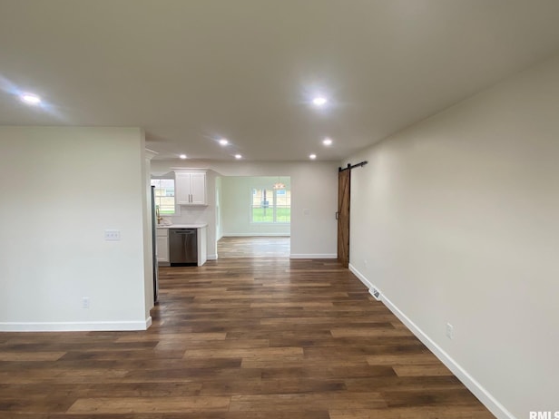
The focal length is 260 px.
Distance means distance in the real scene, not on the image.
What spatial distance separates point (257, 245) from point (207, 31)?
25.2 ft

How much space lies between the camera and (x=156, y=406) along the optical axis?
206 centimetres

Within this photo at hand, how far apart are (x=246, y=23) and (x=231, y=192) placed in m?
9.33

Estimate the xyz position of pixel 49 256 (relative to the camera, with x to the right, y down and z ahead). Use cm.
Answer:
(-280, 57, 319)

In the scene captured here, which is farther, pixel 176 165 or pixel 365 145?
pixel 176 165

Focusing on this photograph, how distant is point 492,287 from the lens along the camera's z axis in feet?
6.47

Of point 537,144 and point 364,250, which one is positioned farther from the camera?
point 364,250

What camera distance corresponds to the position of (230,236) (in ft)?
34.1

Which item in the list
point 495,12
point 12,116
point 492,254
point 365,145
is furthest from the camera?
point 365,145

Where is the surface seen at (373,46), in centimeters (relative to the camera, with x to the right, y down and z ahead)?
(52, -90, 142)

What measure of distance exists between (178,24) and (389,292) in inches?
154

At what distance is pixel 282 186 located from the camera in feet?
32.4

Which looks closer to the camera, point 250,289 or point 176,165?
point 250,289

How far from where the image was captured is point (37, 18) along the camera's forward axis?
1.23 metres

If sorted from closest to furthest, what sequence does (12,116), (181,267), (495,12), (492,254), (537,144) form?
(495,12), (537,144), (492,254), (12,116), (181,267)

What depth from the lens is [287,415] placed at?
195cm

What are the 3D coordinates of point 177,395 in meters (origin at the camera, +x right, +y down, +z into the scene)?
(-0.85, 1.55, 2.17)

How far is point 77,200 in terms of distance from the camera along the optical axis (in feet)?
10.4

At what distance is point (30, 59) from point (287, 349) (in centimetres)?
315

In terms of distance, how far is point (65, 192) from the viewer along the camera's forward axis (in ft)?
10.4

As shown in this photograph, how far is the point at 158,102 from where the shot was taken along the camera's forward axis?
2321mm

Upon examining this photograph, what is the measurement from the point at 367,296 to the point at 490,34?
379 centimetres

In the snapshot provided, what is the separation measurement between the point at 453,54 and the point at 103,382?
3673 millimetres
